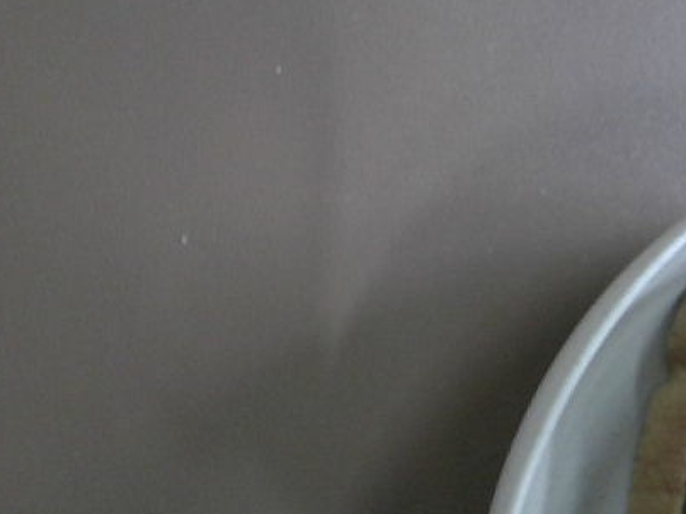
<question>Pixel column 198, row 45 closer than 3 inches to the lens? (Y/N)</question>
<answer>N</answer>
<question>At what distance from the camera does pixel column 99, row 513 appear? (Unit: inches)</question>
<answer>6.5</answer>
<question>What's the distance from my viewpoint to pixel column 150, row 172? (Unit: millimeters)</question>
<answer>166</answer>
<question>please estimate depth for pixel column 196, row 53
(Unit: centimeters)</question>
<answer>16.7</answer>
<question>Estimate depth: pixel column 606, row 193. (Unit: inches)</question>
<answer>7.5</answer>
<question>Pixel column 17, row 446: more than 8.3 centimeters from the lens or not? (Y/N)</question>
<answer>Y</answer>
